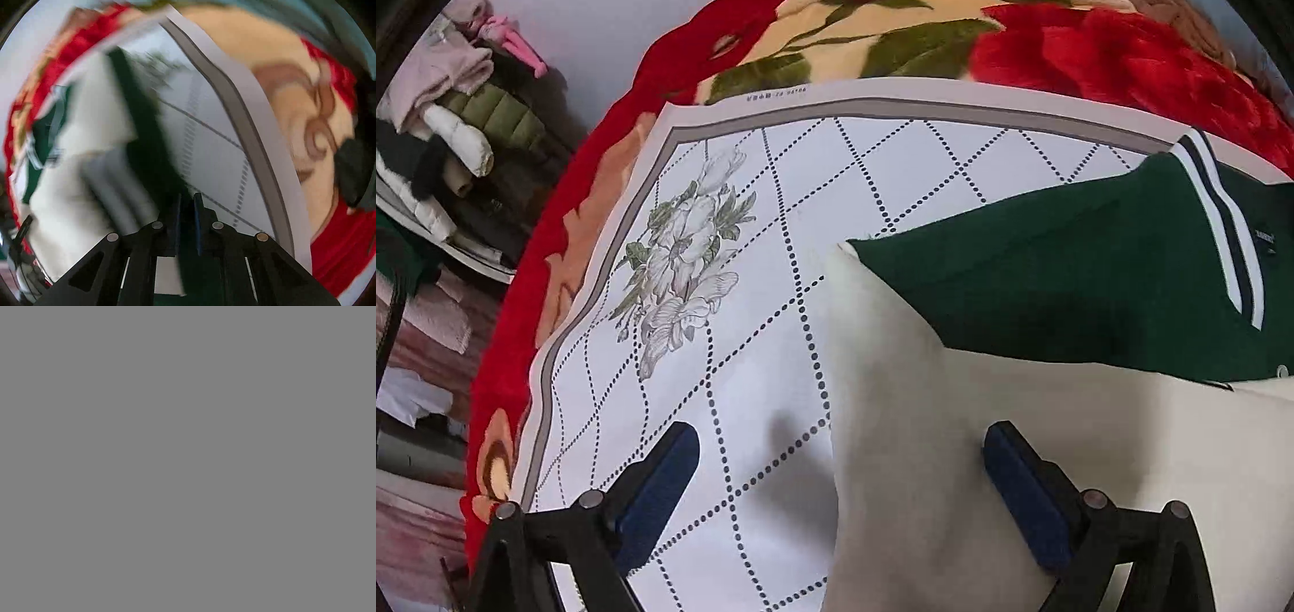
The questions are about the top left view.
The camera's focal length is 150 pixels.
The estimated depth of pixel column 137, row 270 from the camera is 0.038 m.
